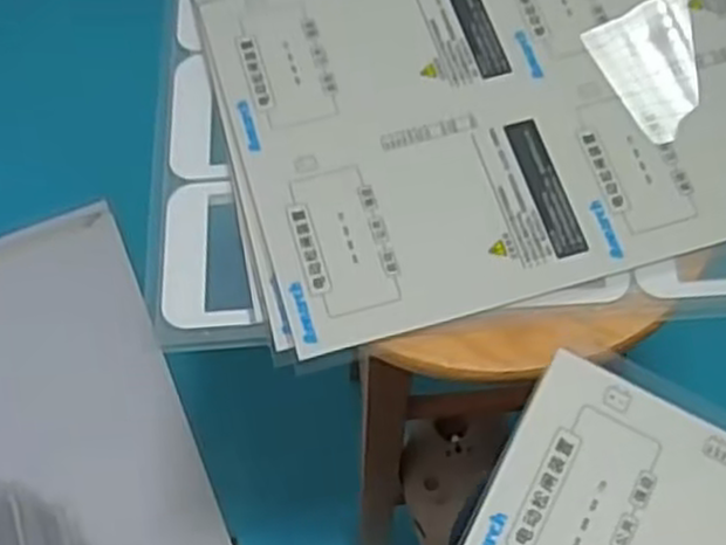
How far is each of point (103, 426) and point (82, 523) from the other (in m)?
0.125

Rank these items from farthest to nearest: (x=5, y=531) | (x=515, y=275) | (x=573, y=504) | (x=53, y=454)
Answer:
(x=53, y=454), (x=5, y=531), (x=515, y=275), (x=573, y=504)

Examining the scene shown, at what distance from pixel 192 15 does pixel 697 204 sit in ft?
1.160

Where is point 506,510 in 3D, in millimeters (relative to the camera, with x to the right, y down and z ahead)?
(65, 108, 393)

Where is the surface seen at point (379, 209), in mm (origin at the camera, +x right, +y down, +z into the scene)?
(11, -36, 544)

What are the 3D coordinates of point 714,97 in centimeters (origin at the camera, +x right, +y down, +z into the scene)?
(22.2, -11.0, 56.3)

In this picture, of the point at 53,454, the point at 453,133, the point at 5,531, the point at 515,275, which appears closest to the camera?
the point at 515,275

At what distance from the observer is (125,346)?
3.983ft

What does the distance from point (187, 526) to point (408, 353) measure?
0.701 metres

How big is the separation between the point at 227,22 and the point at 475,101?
0.175 meters

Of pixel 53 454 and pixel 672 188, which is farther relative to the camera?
pixel 53 454

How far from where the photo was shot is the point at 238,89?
601 millimetres

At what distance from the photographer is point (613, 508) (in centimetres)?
39.7

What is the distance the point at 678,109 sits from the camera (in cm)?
55.8

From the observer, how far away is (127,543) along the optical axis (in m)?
1.095

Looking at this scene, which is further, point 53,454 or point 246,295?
point 53,454

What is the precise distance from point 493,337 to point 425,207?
0.092 metres

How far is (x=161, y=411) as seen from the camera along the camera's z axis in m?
1.172

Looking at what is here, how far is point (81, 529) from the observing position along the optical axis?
3.589 feet

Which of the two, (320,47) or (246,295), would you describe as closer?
(246,295)

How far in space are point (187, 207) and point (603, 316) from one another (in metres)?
0.256

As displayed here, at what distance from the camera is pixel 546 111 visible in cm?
57.0

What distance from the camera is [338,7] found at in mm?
624
